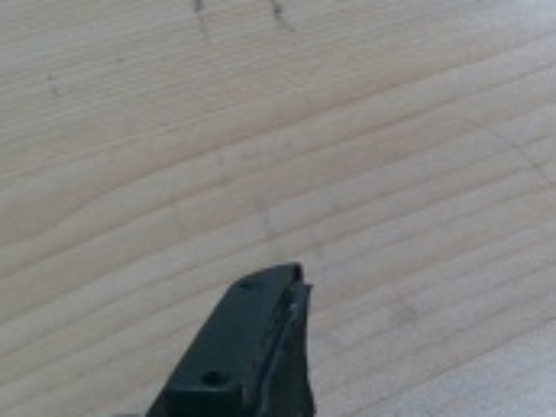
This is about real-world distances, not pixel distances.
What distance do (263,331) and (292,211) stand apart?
0.083m

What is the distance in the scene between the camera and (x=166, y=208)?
6.81 inches

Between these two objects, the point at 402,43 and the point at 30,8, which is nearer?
the point at 402,43

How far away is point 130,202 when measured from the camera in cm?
17.6

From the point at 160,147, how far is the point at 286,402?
10.9cm

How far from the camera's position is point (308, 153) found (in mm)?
174

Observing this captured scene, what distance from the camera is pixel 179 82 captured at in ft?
0.645

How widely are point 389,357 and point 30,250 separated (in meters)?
0.088

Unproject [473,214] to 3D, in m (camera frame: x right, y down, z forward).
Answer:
(0.044, 0.001, 0.154)

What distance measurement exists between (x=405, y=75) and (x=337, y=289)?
64mm

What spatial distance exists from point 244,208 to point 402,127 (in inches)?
1.71

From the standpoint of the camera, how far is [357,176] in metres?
0.167

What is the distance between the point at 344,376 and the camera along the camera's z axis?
0.139 meters

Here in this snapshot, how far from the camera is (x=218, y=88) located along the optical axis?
0.633ft

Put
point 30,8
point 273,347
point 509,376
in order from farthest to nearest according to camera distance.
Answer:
point 30,8 > point 509,376 > point 273,347

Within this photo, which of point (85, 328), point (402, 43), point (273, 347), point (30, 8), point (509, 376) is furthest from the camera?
point (30, 8)

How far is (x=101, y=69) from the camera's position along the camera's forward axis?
205 mm

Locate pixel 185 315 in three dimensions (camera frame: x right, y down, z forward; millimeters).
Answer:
(-19, 23, 155)

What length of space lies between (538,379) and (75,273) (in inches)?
4.11

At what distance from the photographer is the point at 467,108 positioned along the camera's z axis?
0.173 metres

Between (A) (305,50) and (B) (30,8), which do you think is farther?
(B) (30,8)

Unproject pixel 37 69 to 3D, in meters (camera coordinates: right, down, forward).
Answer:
(-0.065, -0.037, 0.210)

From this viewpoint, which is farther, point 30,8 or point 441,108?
point 30,8
